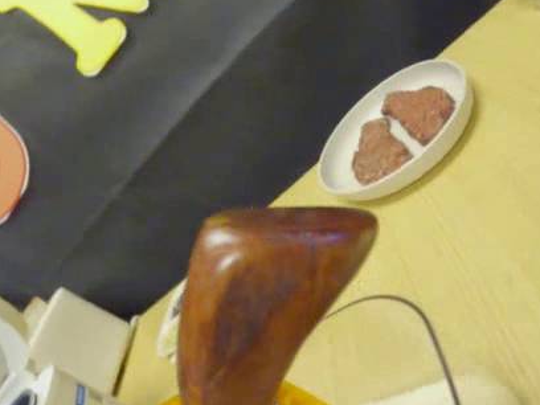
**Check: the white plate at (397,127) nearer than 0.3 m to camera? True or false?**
false

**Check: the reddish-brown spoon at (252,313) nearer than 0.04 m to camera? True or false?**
false

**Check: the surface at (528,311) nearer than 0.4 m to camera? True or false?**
true

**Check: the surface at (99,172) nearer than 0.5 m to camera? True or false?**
false

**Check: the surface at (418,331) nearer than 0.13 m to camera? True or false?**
false

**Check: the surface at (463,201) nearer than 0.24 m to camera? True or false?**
false

